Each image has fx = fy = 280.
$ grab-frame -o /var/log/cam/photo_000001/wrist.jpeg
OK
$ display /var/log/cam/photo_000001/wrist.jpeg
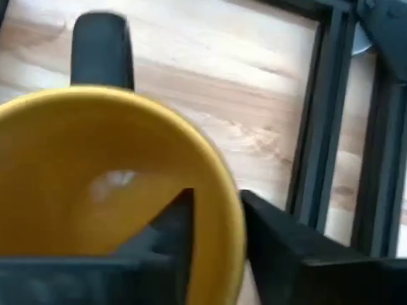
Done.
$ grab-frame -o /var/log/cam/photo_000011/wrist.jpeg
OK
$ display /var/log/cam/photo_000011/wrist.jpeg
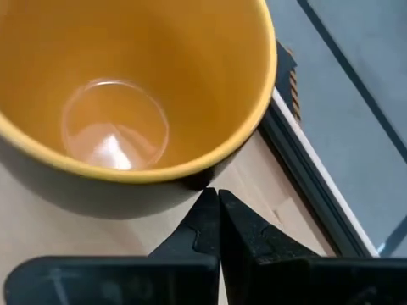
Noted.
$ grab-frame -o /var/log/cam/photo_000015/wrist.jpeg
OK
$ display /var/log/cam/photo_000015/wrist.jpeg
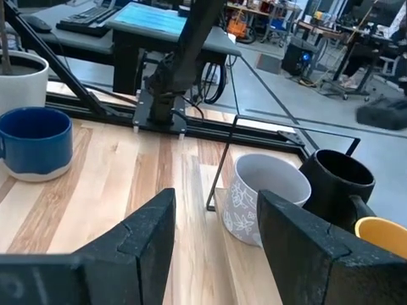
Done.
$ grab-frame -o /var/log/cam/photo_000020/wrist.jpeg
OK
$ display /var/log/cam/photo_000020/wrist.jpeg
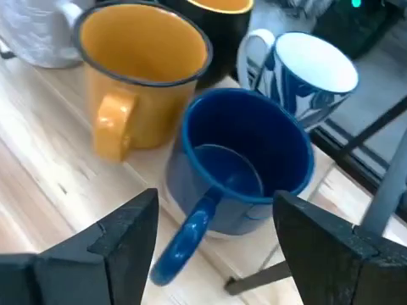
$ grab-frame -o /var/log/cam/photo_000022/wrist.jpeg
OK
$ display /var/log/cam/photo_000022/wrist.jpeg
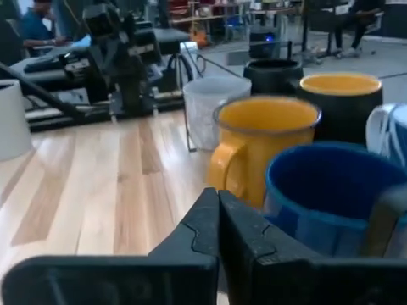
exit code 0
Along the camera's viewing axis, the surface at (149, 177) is 479 mm out.
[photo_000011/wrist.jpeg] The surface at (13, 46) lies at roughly 104 mm from the camera.
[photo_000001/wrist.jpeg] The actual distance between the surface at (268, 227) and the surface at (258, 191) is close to 125 mm.
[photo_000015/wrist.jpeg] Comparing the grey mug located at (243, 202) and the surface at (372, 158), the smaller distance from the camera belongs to the grey mug located at (243, 202).
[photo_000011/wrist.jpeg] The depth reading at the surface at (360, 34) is 1674 mm.
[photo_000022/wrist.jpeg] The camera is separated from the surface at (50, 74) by 1096 mm.
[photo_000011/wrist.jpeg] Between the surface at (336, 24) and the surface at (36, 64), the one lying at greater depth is the surface at (336, 24).
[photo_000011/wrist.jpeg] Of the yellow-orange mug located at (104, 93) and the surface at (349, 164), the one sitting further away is the surface at (349, 164).
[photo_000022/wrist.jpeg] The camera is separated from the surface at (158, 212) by 391 mm.
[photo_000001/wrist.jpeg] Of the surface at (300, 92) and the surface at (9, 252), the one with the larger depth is the surface at (300, 92).
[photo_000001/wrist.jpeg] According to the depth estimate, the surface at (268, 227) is 73 mm from the camera.
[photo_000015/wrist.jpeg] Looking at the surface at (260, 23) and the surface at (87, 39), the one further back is the surface at (260, 23).
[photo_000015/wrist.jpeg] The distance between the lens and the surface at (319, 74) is 5327 mm.
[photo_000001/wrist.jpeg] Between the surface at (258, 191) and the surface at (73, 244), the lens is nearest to the surface at (73, 244).
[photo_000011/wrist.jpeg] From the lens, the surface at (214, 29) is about 118 mm away.
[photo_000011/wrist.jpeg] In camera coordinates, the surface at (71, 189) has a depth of 73 mm.
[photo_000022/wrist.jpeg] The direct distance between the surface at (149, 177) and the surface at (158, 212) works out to 102 mm.
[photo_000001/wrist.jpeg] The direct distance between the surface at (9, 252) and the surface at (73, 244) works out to 31 mm.
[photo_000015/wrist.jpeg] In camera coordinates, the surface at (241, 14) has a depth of 5600 mm.
